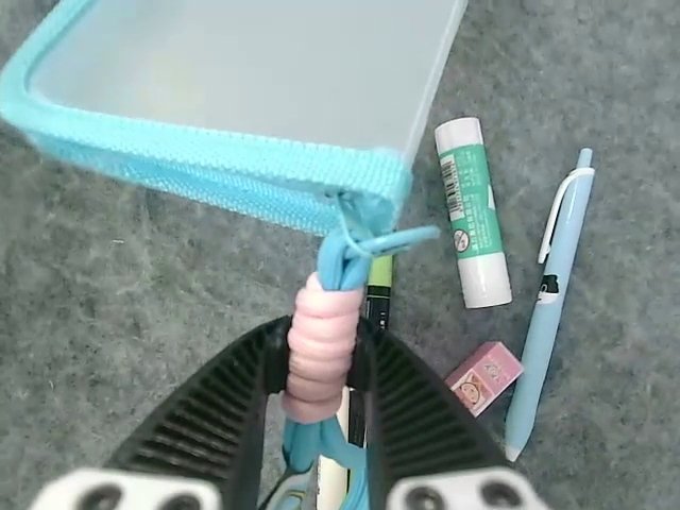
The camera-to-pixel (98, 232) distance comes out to 7.9 in.
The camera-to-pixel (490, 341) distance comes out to 8.5 in.
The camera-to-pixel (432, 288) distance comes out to 8.5 in.
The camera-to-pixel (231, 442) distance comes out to 3.4 in.
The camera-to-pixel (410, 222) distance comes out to 8.6 in.
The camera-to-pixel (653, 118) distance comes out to 9.6 in.
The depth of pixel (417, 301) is 8.4 in.
